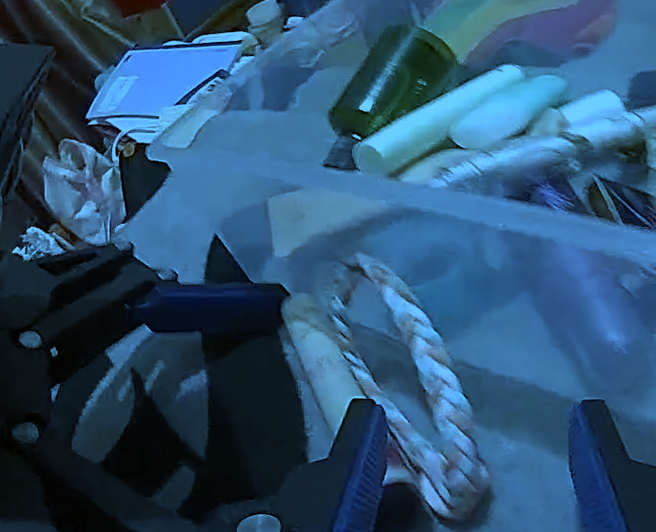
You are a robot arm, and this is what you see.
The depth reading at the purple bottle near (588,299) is 108 mm.
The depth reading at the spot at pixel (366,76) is 247 mm.
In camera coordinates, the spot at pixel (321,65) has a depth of 251 mm.
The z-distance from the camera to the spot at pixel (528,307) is 125 mm.
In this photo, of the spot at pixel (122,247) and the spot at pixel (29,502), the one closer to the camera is the spot at pixel (29,502).
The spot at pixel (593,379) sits 134 mm from the camera.
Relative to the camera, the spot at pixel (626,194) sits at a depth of 170 mm.
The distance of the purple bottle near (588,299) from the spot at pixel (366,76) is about 169 mm.
